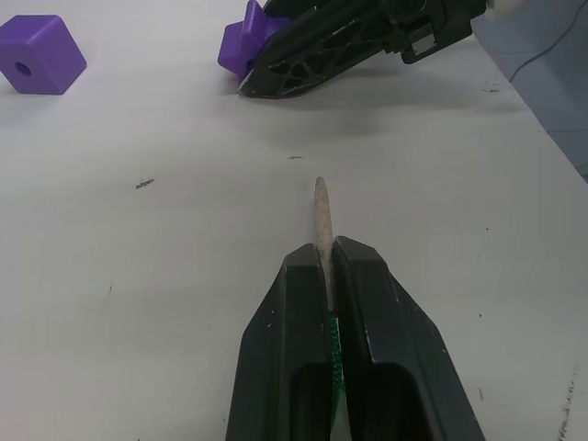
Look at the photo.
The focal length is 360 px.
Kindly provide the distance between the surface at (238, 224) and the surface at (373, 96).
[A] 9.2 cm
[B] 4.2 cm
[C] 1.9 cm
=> [A] 9.2 cm
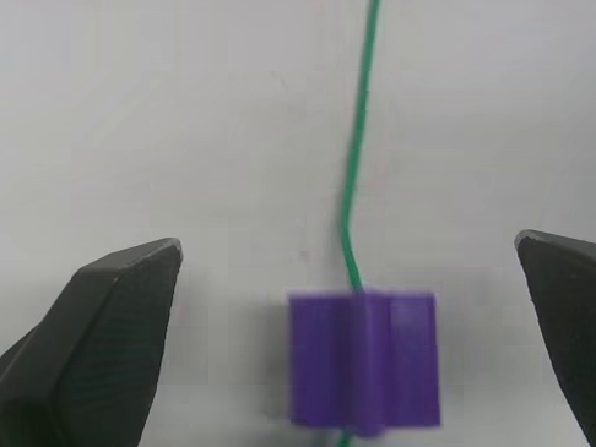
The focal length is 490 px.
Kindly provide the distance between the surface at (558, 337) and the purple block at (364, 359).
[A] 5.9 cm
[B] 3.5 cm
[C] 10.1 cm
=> [B] 3.5 cm
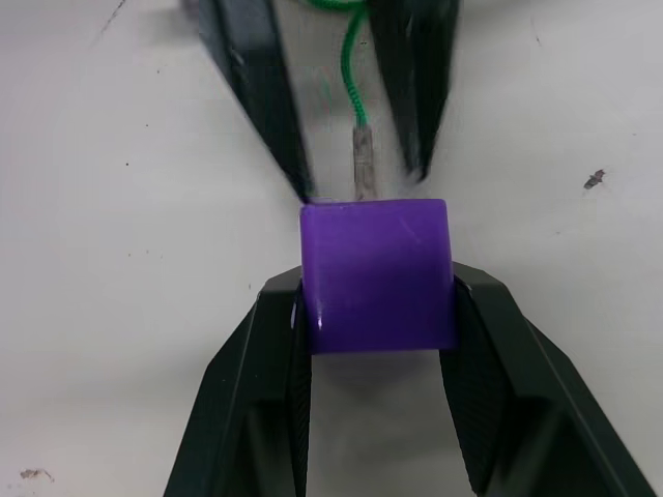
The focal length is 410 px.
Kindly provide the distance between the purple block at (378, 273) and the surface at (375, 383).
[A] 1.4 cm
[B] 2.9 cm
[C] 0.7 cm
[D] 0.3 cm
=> [B] 2.9 cm
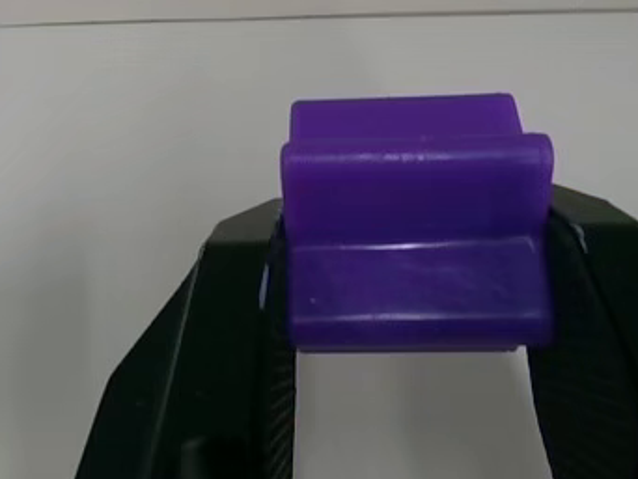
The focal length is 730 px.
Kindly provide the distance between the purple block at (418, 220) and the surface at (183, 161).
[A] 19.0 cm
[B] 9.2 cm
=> [B] 9.2 cm
